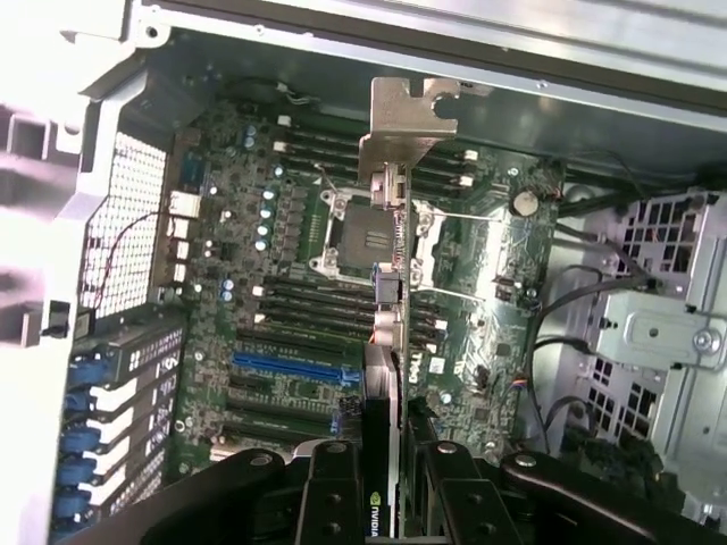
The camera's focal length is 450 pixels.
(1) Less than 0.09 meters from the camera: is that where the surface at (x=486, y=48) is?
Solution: no
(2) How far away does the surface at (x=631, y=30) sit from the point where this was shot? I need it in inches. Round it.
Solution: The depth is 15 inches.
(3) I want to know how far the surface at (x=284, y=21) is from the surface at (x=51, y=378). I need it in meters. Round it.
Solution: Looks like 0.21 meters.
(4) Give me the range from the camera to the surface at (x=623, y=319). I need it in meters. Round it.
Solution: Estimated at 0.29 meters.
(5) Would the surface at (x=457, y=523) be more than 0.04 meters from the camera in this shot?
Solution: yes
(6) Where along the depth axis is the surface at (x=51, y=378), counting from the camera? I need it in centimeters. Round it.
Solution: 22 centimeters from the camera.
